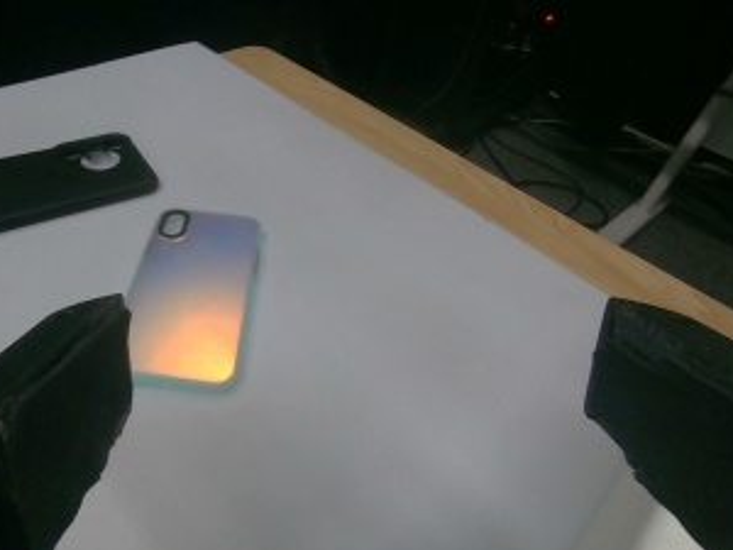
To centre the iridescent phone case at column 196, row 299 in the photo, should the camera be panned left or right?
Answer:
Left.
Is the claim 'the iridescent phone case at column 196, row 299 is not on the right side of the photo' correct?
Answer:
Yes.
